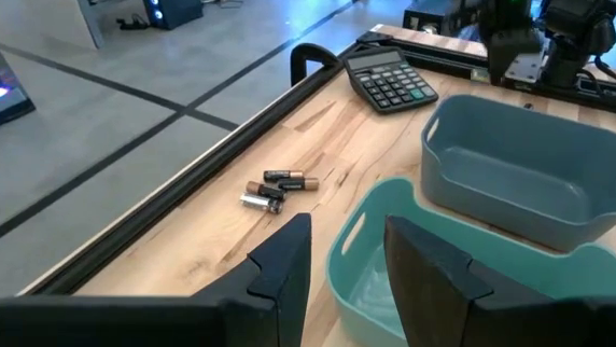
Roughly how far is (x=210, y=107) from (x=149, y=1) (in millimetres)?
1536

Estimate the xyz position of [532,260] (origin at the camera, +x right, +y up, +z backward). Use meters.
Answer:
(0.196, -0.076, -0.295)

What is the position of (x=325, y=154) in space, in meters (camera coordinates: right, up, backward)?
(0.025, 0.026, -0.480)

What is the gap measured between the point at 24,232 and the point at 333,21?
2.788 m

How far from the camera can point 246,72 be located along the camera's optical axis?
2460 millimetres

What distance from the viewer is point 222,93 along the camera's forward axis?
88.33 inches

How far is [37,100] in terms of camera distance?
219.5 cm

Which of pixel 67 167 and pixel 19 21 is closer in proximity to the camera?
pixel 67 167

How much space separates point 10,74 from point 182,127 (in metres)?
1.011

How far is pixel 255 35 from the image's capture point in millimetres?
2979

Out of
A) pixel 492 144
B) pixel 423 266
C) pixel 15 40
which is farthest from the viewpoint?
pixel 15 40

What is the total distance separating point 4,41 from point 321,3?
2780mm

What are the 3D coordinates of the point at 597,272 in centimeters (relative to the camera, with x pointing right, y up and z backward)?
(22.5, -7.7, -26.2)

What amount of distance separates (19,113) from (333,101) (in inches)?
90.09

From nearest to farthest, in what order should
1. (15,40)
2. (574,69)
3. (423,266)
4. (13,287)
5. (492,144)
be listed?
(423,266) < (492,144) < (574,69) < (13,287) < (15,40)

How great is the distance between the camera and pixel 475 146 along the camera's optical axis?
45.8 cm

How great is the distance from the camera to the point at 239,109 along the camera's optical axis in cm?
209.6

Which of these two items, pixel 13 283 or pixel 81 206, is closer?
pixel 13 283

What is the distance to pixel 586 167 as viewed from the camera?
0.395 meters

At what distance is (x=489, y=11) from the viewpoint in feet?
1.403

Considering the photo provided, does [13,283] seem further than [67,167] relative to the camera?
No

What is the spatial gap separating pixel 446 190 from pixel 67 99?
2.516 metres

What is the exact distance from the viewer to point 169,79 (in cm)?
240.2
